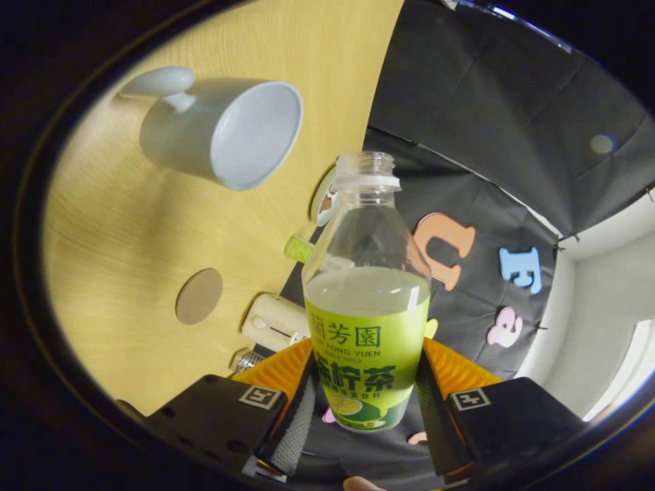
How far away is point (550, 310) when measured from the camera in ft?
2.623

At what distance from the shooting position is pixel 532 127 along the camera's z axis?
48.2 centimetres

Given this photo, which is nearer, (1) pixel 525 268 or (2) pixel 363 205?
(2) pixel 363 205

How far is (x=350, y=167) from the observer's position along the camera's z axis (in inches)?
4.00

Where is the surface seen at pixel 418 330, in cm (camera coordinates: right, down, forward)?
(4.2, 4.7, 9.1)

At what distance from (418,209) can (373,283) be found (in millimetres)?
835

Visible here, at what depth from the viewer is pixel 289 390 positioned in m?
0.080

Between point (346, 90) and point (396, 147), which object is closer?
point (346, 90)

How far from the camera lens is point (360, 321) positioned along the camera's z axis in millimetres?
84

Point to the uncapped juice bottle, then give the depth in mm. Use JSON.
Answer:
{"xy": [366, 292], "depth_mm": 86}

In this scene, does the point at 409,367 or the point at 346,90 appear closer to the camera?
the point at 409,367

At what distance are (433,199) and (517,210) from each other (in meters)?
0.574

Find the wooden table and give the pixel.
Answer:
(112,226)

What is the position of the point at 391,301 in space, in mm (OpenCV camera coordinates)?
(25, 26, 84)

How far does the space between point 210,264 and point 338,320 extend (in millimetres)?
316

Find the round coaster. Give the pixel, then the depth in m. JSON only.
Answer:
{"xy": [199, 296], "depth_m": 0.324}

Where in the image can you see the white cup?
(228, 129)

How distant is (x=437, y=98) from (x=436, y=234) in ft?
2.235

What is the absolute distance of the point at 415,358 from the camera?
0.094 metres

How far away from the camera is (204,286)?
0.329 metres

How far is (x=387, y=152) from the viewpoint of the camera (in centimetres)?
86.3
